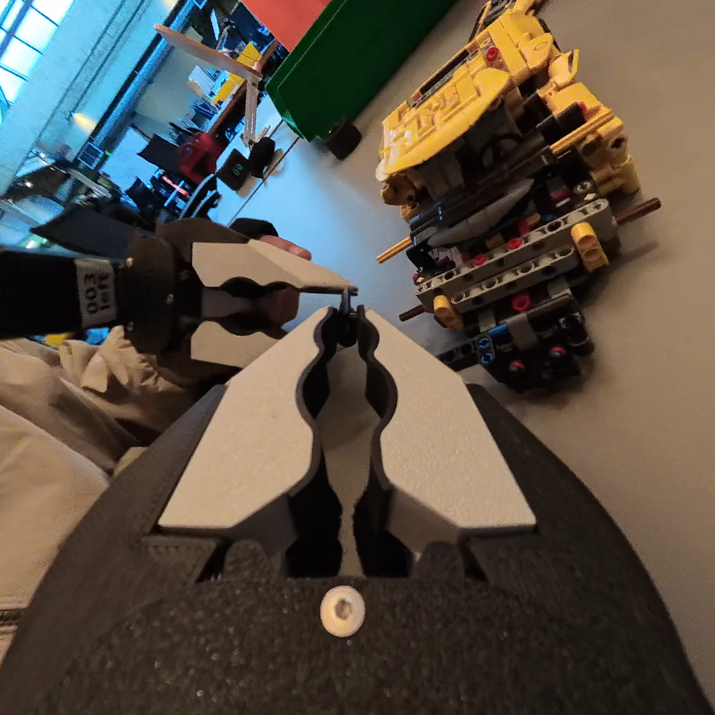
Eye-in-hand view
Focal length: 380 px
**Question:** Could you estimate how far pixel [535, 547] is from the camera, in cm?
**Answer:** 6.2 cm

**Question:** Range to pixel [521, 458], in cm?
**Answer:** 7.6 cm

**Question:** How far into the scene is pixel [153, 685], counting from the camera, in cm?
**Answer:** 4.3 cm

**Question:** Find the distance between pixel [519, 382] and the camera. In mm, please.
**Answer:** 157 mm

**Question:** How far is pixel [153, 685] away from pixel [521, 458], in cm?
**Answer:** 6.7 cm

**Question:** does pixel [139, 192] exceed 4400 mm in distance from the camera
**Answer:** no

